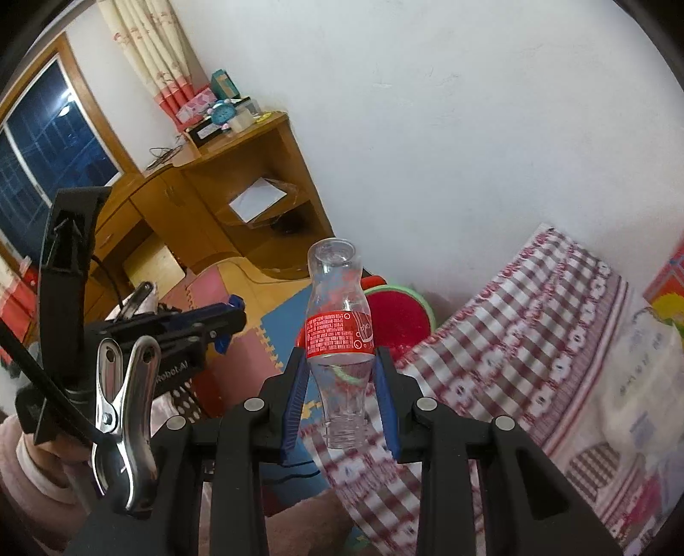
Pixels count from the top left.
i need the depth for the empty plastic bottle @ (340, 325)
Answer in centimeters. The empty plastic bottle @ (340, 325) has a depth from the camera of 10.5 cm.
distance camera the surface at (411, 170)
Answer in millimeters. From the lens, the surface at (411, 170) is about 463 mm away.
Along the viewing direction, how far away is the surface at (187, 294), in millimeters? Measured from the camera, the surface at (187, 294) is 1587 mm away.
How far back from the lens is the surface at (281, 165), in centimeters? From the lens, the surface at (281, 165) is about 100.9 cm away.
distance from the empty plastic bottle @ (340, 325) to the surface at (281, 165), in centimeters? The segment joining the empty plastic bottle @ (340, 325) and the surface at (281, 165) has a length of 107.6 cm.
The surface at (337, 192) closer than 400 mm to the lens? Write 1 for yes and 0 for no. 0
